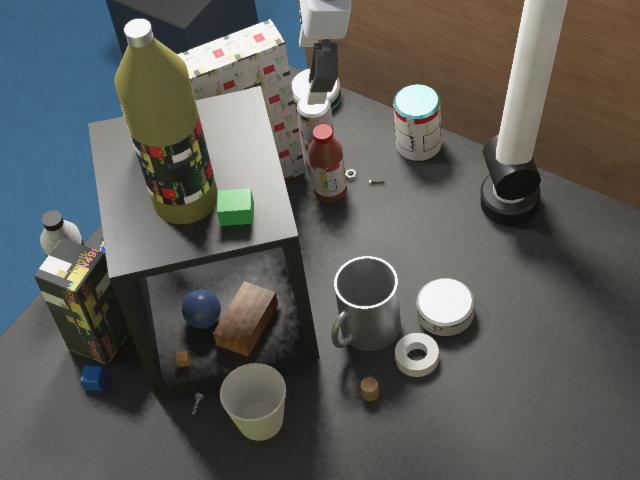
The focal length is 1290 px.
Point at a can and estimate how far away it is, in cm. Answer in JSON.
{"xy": [445, 307], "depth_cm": 189.6}
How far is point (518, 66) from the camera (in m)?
1.782
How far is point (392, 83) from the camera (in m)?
2.402
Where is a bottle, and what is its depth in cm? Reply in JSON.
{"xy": [327, 165], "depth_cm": 200.4}
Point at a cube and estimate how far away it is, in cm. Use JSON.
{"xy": [93, 378], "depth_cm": 188.7}
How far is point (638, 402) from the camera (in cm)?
181.3
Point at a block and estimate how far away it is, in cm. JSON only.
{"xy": [246, 318], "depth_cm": 189.9}
